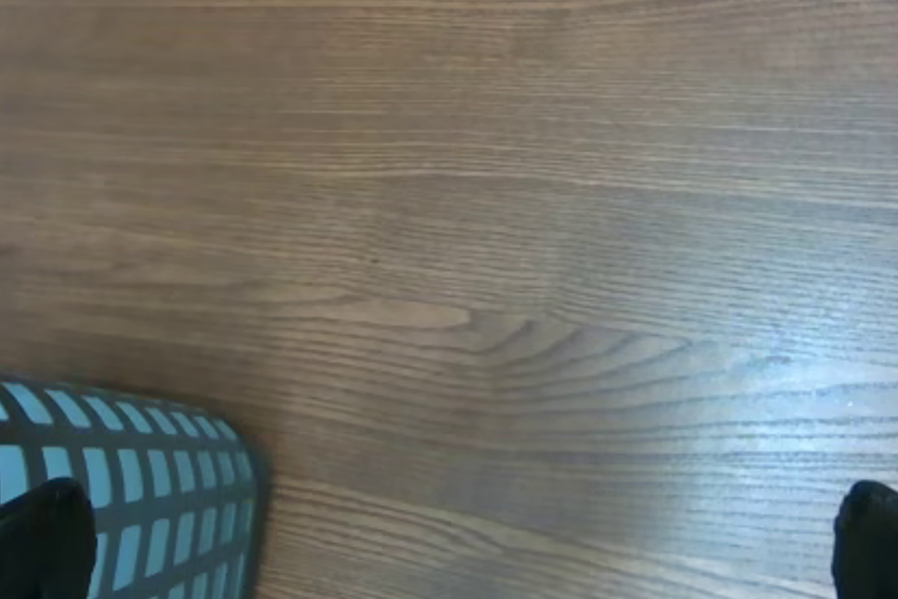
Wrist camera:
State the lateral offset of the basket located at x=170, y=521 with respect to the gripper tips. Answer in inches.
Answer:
left: 5.1 inches
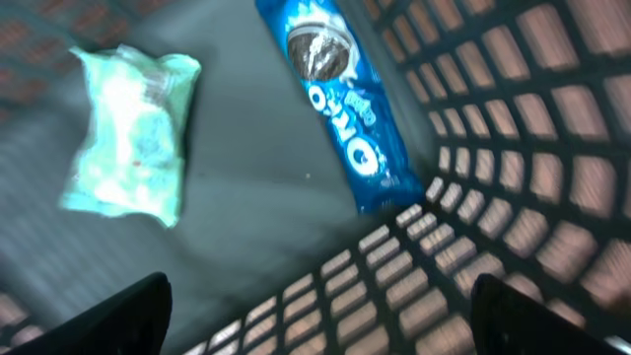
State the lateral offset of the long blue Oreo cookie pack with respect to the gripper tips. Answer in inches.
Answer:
right: 0.8 inches
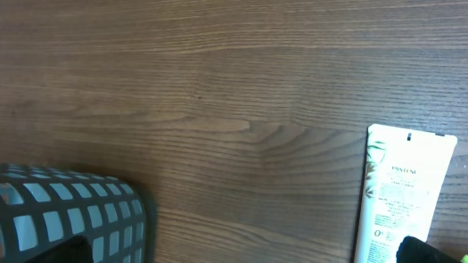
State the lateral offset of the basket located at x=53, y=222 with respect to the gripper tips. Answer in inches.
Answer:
left: 5.6 inches
